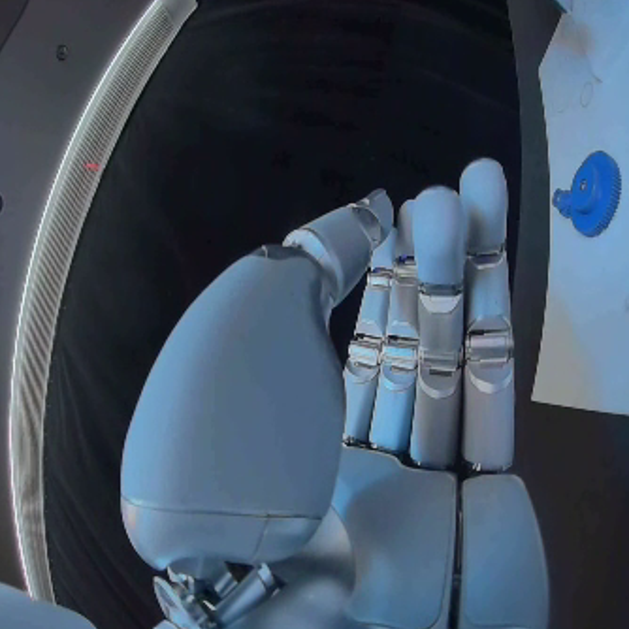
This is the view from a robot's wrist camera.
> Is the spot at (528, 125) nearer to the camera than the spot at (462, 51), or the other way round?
I'd say the spot at (528, 125).
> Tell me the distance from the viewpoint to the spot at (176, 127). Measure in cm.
I'd say 88.7 centimeters.
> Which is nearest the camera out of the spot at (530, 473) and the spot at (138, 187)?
The spot at (530, 473), by the look of it.
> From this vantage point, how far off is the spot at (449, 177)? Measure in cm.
Maybe 53.9 centimeters.
